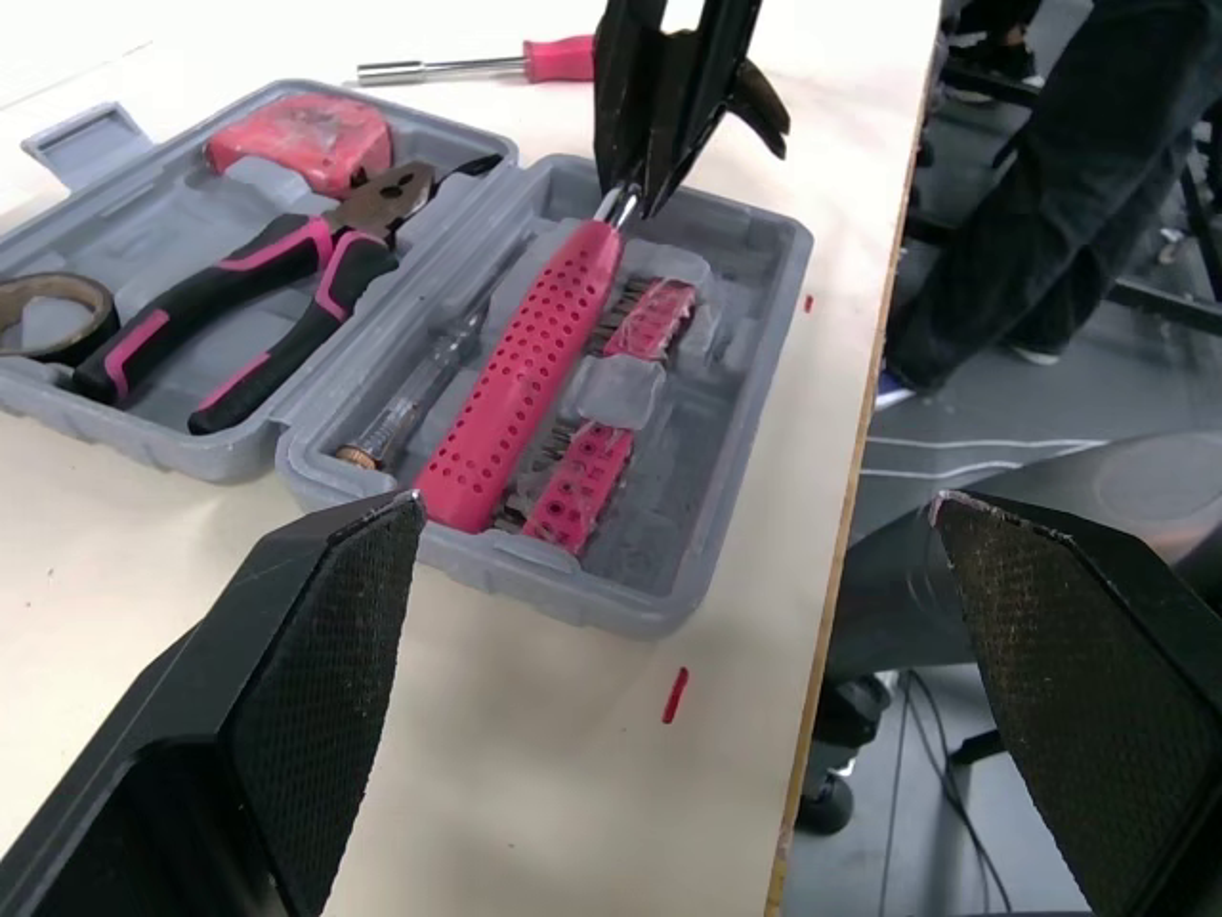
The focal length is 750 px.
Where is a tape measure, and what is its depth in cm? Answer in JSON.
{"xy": [294, 144], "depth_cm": 30.3}
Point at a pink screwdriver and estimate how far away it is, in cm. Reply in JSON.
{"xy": [478, 63], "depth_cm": 40.7}
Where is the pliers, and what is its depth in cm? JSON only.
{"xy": [207, 295], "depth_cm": 24.4}
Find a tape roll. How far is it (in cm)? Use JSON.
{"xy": [48, 308], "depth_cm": 23.8}
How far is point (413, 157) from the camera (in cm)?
33.0
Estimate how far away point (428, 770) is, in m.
0.169
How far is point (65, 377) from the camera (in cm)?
21.7
